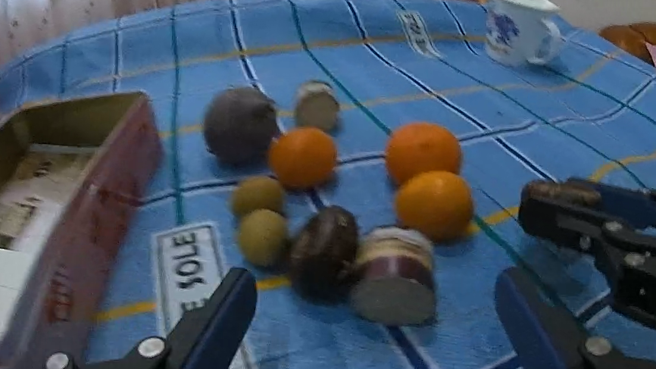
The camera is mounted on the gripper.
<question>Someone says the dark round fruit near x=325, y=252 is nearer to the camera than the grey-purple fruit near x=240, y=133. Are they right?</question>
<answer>yes</answer>
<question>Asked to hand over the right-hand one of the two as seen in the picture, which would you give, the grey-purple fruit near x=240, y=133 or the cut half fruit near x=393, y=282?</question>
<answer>the cut half fruit</answer>
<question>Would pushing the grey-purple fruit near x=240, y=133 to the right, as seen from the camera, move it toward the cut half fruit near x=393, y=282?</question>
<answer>yes</answer>
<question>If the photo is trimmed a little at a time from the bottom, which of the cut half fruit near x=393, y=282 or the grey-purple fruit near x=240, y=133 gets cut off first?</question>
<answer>the cut half fruit</answer>
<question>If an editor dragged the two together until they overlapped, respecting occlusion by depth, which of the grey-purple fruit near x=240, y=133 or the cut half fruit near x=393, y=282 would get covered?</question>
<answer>the grey-purple fruit</answer>
